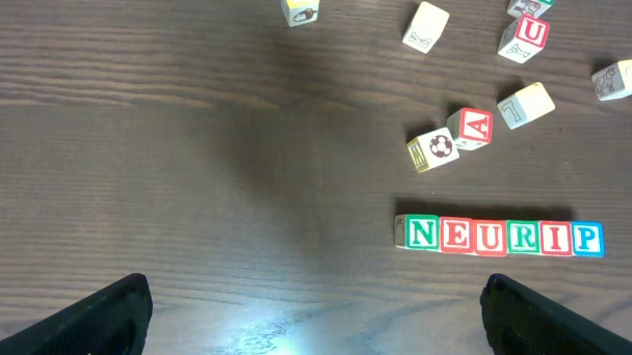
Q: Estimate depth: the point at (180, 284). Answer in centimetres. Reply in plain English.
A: Seen from the camera, the point at (180, 284) lies at a depth of 29.3cm.
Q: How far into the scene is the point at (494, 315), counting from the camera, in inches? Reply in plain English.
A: The z-distance from the camera to the point at (494, 315) is 3.4in.
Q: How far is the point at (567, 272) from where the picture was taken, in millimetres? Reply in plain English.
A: Seen from the camera, the point at (567, 272) lies at a depth of 322mm.
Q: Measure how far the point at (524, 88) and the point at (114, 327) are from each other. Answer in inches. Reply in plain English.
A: The estimated distance from the point at (114, 327) to the point at (524, 88) is 14.1in.
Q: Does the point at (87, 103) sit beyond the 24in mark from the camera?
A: no
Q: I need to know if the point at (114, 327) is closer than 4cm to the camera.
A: no
